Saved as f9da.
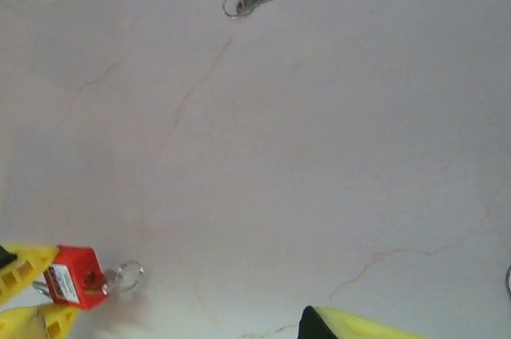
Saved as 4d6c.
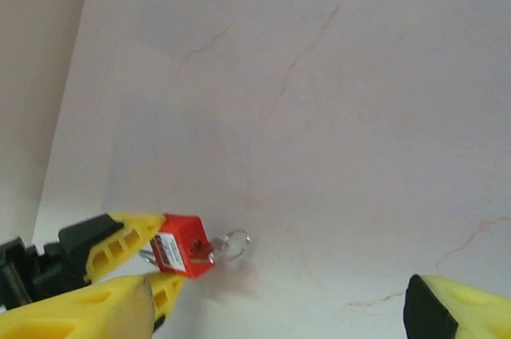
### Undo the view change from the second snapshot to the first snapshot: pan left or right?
left

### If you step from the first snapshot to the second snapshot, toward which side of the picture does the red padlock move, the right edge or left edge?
right edge

